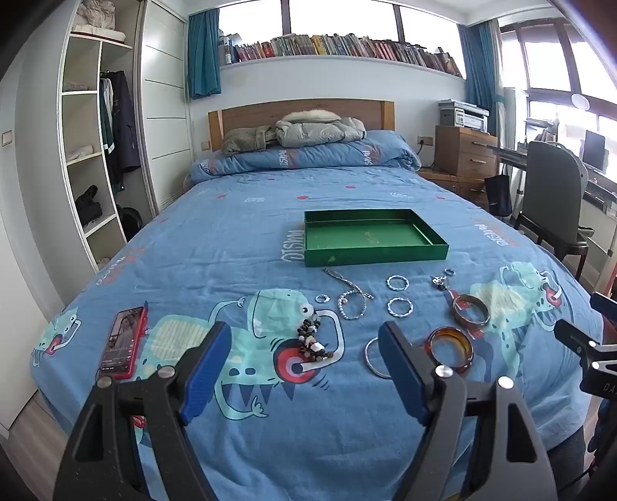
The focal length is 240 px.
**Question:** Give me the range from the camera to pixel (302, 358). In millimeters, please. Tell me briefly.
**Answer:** In this image, the depth of pixel (302, 358) is roughly 289 mm.

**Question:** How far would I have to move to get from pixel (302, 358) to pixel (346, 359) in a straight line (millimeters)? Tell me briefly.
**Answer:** The vector from pixel (302, 358) to pixel (346, 359) has a length of 57 mm.

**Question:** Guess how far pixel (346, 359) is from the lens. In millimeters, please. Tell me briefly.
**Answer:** Relative to the camera, pixel (346, 359) sits at a depth of 281 mm.

